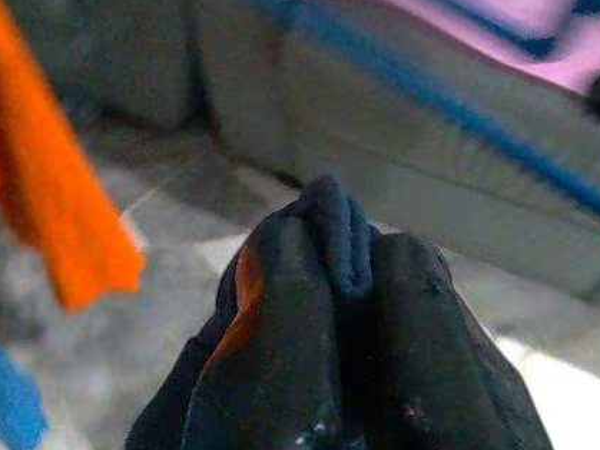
- Point 352,303 and point 46,328: how much farther off is the second one?
- The distance from the camera to point 46,328 exceeds that to point 352,303 by 81.4 cm.
- Point 231,333 and point 583,409: how much farther off is the second one?
- The distance from the camera to point 583,409 exceeds that to point 231,333 by 80.3 cm.
- Distance of point 305,317 from the lens?
- The distance between the camera and point 305,317 comes out to 6.6 cm.
- How far away from the viewer does point 436,260 sit?
- Point 436,260 lies at roughly 8.3 cm from the camera.
- At what distance from the camera does point 361,265 appear?
- Measured from the camera, point 361,265 is 8.1 cm away.
- How far does point 46,328 sit from point 361,265?
- The segment joining point 361,265 and point 46,328 has a length of 91.7 cm.
- What distance separates point 305,317 from point 352,303?
- Between point 305,317 and point 352,303, the distance is 1.1 cm.
